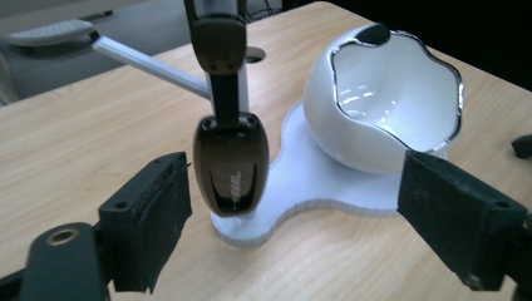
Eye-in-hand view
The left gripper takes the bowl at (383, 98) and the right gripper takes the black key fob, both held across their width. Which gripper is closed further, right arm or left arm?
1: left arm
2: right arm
2
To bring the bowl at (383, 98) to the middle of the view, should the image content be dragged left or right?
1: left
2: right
1
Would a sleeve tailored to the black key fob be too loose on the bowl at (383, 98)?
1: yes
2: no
2
